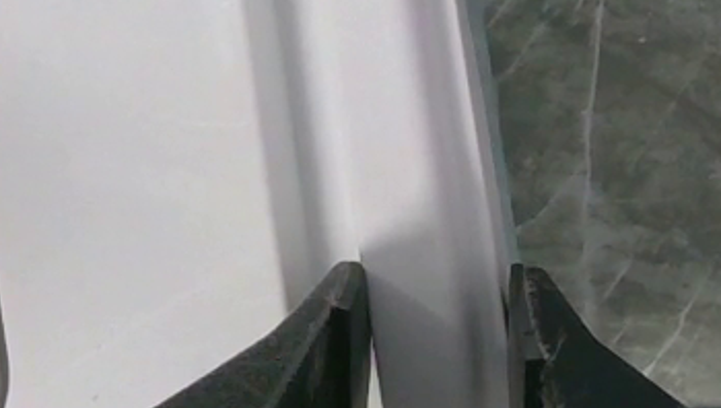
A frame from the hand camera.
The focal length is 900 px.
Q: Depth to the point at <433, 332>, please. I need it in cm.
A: 14.1 cm.
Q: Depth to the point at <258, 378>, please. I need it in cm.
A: 9.6 cm.
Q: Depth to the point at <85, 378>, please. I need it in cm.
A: 16.5 cm.
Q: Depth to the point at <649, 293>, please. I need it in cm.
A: 27.5 cm.
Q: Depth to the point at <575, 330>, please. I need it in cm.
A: 10.6 cm.
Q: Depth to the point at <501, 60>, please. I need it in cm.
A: 29.2 cm.
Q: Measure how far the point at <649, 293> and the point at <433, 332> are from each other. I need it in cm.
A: 15.7 cm.
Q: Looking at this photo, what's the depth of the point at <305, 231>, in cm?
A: 14.9 cm.
